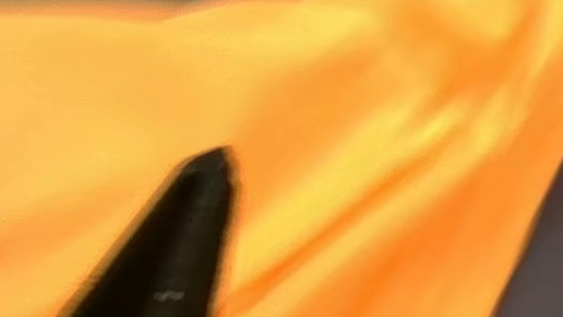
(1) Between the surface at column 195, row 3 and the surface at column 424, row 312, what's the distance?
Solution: about 11.5 centimetres
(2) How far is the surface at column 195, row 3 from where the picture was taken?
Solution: about 21.5 centimetres
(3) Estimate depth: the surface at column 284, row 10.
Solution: about 20.7 centimetres
